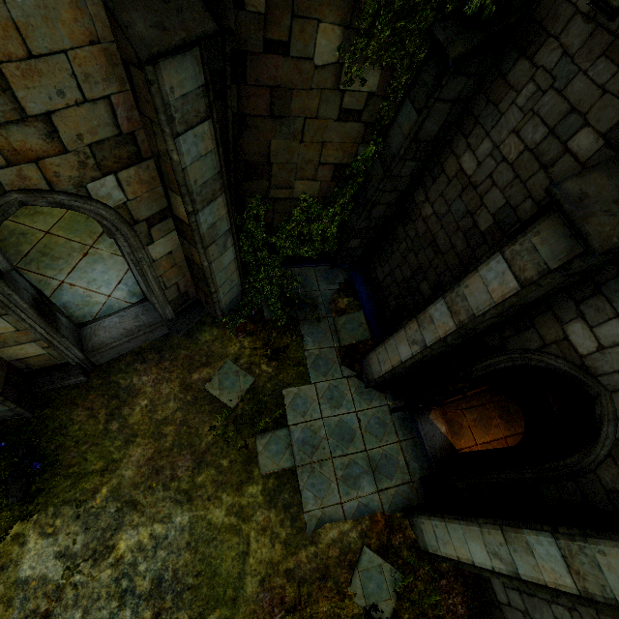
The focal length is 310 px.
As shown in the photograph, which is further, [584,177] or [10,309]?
[10,309]

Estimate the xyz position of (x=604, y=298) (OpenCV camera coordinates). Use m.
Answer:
(3.43, -0.13, 3.59)

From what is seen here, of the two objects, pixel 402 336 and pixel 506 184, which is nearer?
pixel 506 184

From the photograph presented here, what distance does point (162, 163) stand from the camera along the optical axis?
429 centimetres

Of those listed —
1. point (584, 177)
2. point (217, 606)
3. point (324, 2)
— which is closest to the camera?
point (584, 177)

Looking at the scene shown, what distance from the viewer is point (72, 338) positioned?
5.95m

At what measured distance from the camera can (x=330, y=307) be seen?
26.7ft

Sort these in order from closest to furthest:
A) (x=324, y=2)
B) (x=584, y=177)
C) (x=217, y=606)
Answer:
(x=584, y=177) → (x=324, y=2) → (x=217, y=606)

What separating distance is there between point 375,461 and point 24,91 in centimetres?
768

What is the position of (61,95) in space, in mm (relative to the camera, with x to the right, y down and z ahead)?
(-2536, -2190, 3164)

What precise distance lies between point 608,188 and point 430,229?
3214mm

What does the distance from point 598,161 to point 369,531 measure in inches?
266

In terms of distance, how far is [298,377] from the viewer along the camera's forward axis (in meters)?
7.14

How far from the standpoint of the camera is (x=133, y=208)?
4598mm

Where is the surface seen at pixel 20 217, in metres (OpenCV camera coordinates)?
(-7.28, -2.33, 7.80)

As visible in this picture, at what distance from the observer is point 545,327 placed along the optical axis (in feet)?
13.9

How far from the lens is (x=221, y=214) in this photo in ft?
17.6

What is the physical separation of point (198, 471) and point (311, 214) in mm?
5951

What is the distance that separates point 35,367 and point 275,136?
6351mm

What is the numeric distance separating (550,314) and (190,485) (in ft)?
21.9

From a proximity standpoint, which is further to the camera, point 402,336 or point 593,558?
point 402,336

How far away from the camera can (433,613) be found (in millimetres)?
5297

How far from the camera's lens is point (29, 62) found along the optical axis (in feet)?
9.34
